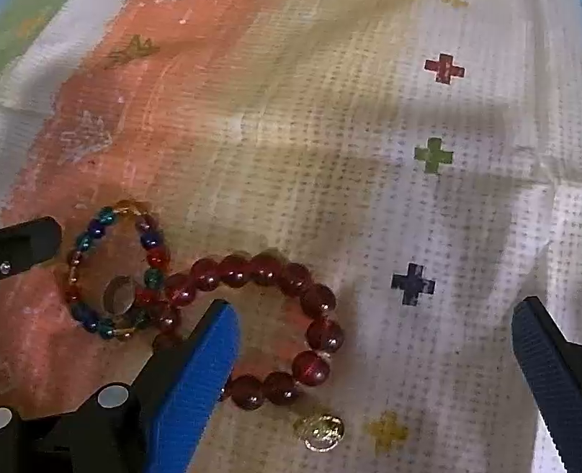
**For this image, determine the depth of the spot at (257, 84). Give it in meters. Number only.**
0.217

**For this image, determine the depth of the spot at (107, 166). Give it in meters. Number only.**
0.219

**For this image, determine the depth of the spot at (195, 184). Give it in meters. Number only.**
0.203

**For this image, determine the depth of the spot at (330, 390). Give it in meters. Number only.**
0.154

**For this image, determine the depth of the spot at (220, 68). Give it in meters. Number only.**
0.229

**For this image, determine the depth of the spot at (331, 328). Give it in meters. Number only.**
0.159

